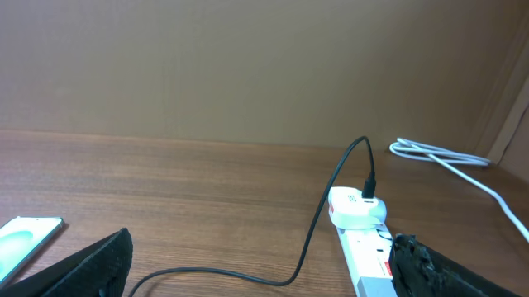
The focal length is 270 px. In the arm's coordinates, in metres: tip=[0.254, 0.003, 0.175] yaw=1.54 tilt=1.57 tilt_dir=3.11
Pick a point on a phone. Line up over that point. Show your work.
Phone: at (26, 232)
Where the gripper would land: below the image
Offset right in the image ≈ -0.285 m
Offset up in the image ≈ 0.185 m
Image right, in the arm's axes = (cos(yaw), sin(yaw)) = (cos(1.54), sin(1.54)) = (0.031, 1.000)
Image up, in the arm's axes = (-sin(yaw), cos(yaw)) = (-1.000, 0.031)
Move = offset right × image right + offset up × image up = -0.285 × (0.031, 1.000) + 0.185 × (-1.000, 0.031) = (-0.194, -0.279) m
Goal = tip + move = (0.254, 0.003) + (-0.194, -0.279) = (0.060, -0.276) m
Length of the move = √((-0.194)² + (-0.279)²) = 0.340 m
Already lined up (within 0.02 m)? 0.340 ≥ 0.02, so no
